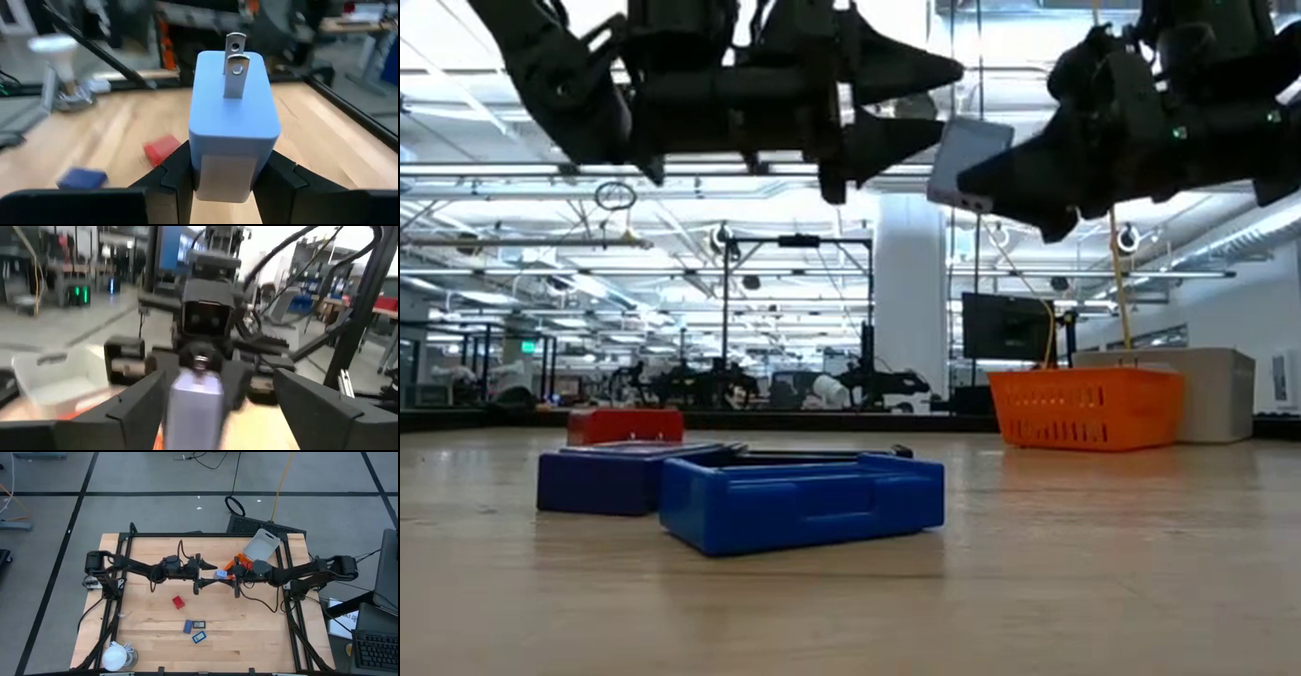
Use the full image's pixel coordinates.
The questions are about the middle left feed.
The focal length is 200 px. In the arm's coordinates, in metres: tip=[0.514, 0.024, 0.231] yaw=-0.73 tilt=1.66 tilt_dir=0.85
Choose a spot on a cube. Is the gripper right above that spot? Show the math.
Cube: pixel (196, 403)
Spot straight below the gripper: (215, 396)
Error right in the image: about -0.010 m
Error up in the image: about -0.002 m
Image right, in the arm's axes = (cos(yaw), sin(yaw)) = (cos(-0.73), sin(-0.73)) = (0.745, -0.667)
Image up, in the arm's axes = (-sin(yaw), cos(yaw)) = (0.667, 0.745)
Move = error right * image right + error up * image up = -0.010 * (0.745, -0.667) + (-0.002) * (0.667, 0.745) = (-0.009, 0.005) m
Goal = tip + move = (0.514, 0.024) + (-0.009, 0.005) = (0.505, 0.029) m
Distance to move = sqrt((-0.009)^2 + 0.005^2) = 0.010 m
Lined up (within 0.02 m)? 0.010 < 0.02, so yes
